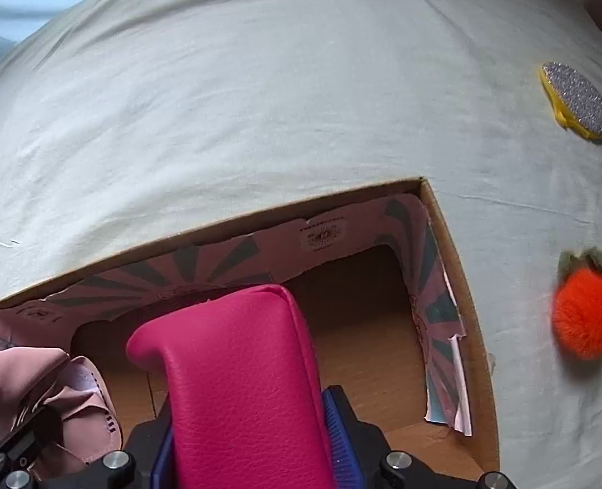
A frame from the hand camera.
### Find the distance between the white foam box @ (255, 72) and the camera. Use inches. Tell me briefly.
I'd need a view that shows the white foam box, and this one doesn't.

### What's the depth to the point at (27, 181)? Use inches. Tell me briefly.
Around 12.4 in.

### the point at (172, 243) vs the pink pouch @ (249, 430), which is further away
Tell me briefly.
It's the point at (172, 243).

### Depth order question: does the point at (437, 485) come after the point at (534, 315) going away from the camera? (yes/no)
No

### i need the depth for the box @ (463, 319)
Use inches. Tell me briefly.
Roughly 6.1 in.

